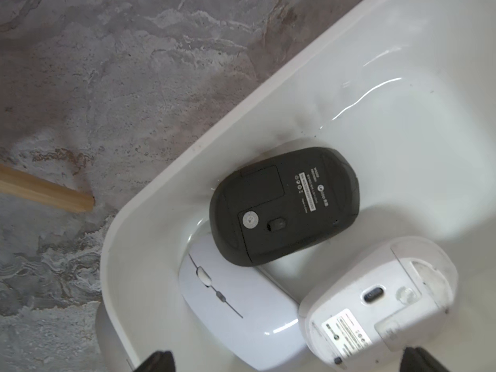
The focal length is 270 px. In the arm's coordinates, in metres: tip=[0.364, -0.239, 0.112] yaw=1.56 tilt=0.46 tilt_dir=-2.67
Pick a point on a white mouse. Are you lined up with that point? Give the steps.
White mouse: pixel (243, 308)
Where the gripper would land: (316, 279)
Error right in the image ≈ -0.049 m
Error up in the image ≈ -0.019 m
Image right, in the arm's axes = (cos(yaw), sin(yaw)) = (cos(1.56), sin(1.56)) = (0.011, 1.000)
Image up, in the arm's axes = (-sin(yaw), cos(yaw)) = (-1.000, 0.011)
Move = error right * image right + error up * image up = -0.049 * (0.011, 1.000) + (-0.019) * (-1.000, 0.011) = (0.018, -0.049) m
New position = tip + move = (0.364, -0.239) + (0.018, -0.049) = (0.382, -0.288) m
Distance to move = sqrt(0.018^2 + (-0.049)^2) = 0.052 m
Lined up (within 0.02 m)? 0.052 >= 0.02, so no
